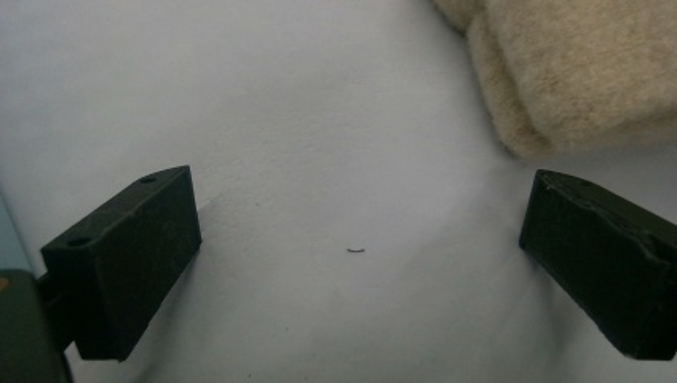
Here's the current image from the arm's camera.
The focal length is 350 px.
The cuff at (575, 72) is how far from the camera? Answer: It's roughly 8.0 centimetres from the lens.
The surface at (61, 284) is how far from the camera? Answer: It's roughly 5.6 centimetres from the lens.
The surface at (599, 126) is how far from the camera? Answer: It's roughly 7.8 centimetres from the lens.
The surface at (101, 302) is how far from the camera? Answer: It's roughly 5.8 centimetres from the lens.
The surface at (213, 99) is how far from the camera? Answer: It's roughly 11.7 centimetres from the lens.
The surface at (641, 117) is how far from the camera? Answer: It's roughly 7.7 centimetres from the lens.
